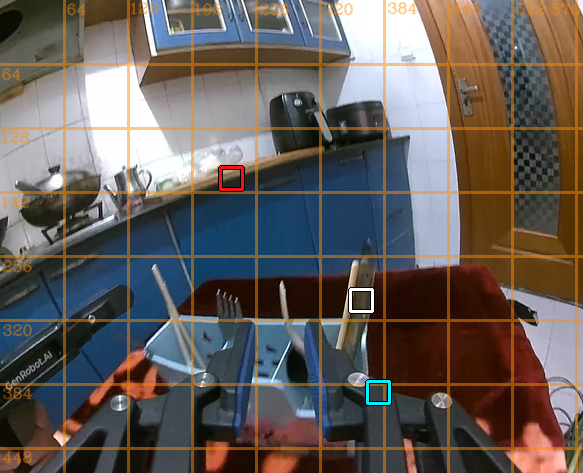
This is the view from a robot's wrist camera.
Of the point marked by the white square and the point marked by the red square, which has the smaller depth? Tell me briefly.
The closer one is the point marked by the white square.

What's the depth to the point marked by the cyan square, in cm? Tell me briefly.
It's 7.0 cm away.

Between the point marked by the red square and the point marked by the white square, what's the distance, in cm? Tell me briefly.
Best guess: 65.1 cm.

